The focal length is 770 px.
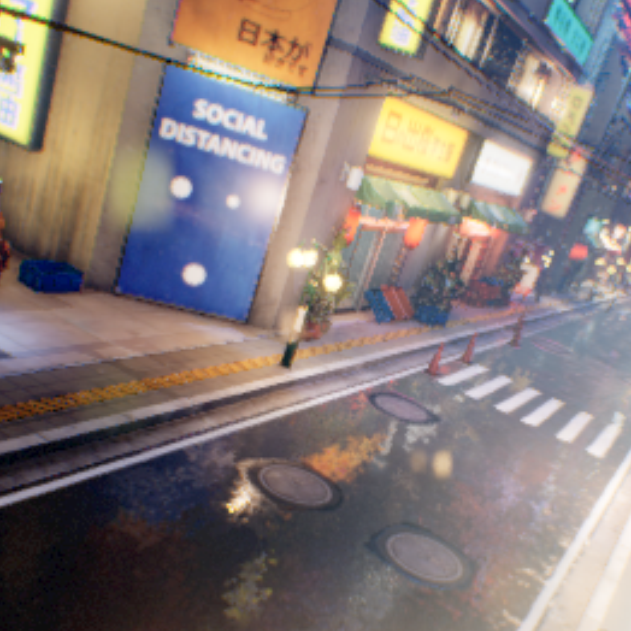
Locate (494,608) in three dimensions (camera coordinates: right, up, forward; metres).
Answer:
(2.19, -3.58, 8.90)

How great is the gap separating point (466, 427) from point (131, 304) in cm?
700

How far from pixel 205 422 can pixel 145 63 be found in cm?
687

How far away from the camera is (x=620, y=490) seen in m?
14.3

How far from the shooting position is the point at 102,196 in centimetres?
1519

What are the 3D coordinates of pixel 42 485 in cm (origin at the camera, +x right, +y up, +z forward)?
(-304, -194, 874)

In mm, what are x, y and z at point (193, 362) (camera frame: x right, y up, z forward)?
(-2039, -866, 13372)

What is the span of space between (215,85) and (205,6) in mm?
1283

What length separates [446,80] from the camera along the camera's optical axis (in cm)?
1924

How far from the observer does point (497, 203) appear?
27.2m

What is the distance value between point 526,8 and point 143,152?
1235 centimetres

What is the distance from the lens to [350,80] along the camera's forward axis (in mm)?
15595

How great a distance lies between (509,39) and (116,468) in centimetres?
1883

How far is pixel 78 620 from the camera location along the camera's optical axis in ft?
22.2

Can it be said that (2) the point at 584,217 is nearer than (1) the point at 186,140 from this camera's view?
No

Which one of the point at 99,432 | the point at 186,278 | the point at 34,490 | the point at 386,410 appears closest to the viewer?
the point at 34,490

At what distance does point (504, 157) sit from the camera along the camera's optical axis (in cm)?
2541

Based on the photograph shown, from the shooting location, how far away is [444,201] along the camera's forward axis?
21668mm

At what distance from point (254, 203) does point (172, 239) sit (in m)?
1.73

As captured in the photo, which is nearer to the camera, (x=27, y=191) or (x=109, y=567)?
(x=109, y=567)

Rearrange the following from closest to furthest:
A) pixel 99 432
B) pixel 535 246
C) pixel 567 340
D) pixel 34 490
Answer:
pixel 34 490
pixel 99 432
pixel 567 340
pixel 535 246

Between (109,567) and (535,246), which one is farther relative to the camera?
(535,246)

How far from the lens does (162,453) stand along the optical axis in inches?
405
